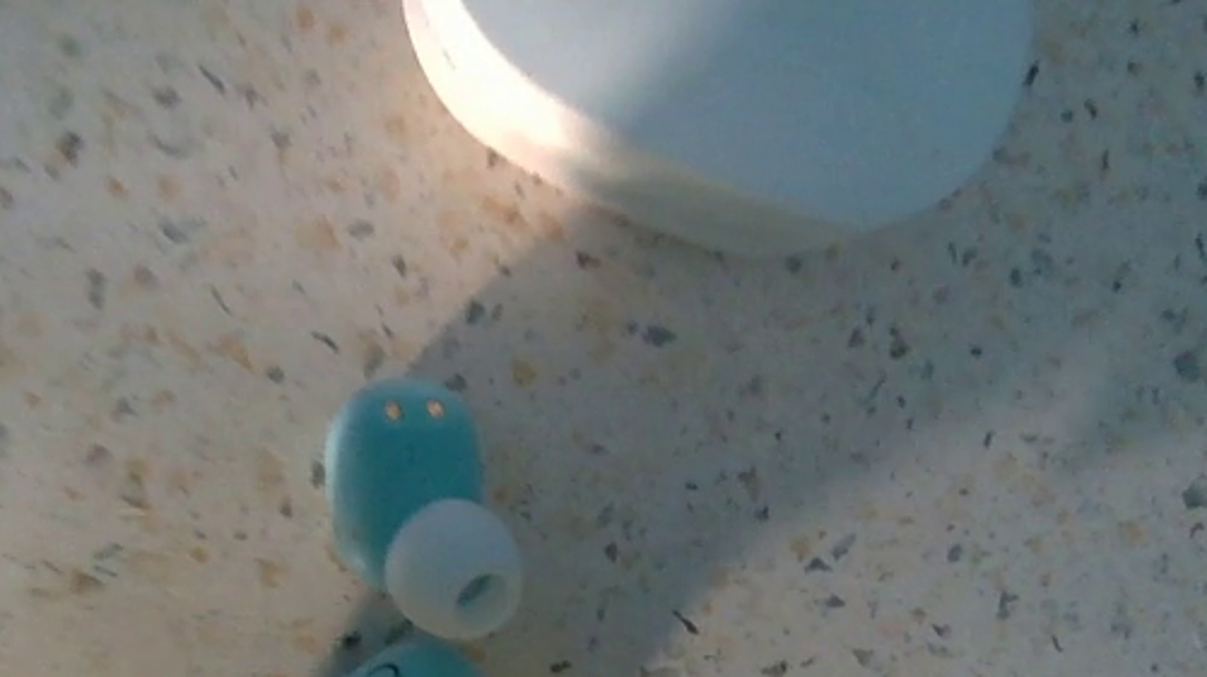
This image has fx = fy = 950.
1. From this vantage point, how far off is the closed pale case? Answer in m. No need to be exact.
I'd say 0.08 m.
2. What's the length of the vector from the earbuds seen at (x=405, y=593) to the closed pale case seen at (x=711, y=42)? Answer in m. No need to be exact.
The distance is about 0.05 m.
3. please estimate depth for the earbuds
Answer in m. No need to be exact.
About 0.08 m.
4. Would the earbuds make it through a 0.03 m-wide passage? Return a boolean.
true
